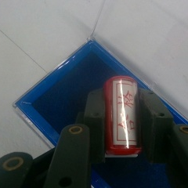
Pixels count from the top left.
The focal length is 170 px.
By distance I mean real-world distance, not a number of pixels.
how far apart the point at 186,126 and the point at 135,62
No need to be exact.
0.10 meters
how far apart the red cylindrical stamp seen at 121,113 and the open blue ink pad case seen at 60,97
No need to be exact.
0.06 meters
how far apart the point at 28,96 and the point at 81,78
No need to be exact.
0.04 meters
